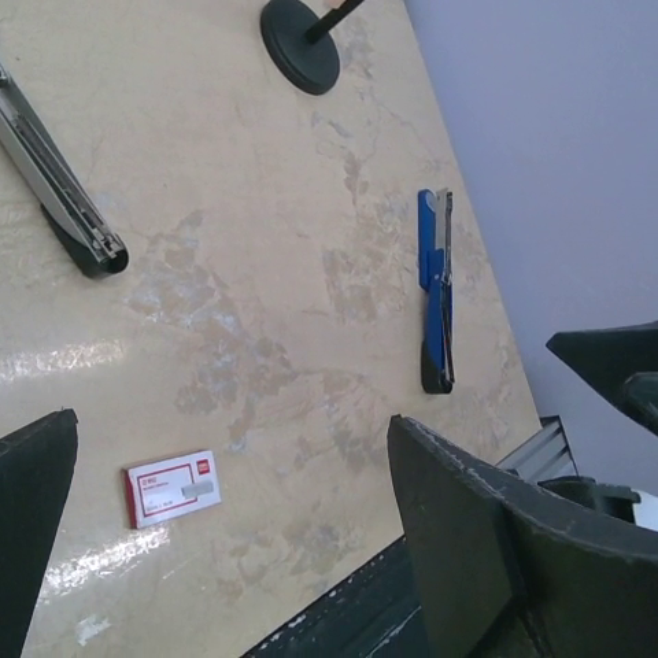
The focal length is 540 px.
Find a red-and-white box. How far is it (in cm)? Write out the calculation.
Position in the image: (174, 487)
Edges: (165, 459), (177, 516)
Size in pixels = √((177 − 165)² + (516 − 459)²) = 58 px
Real size ≈ 3.9 cm
Depth = focal length × real size ÷ size in pixels = 540 × 3.9 ÷ 58 = 36.3 cm
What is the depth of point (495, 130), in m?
0.80
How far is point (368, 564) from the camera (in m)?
0.48
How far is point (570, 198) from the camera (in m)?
0.74
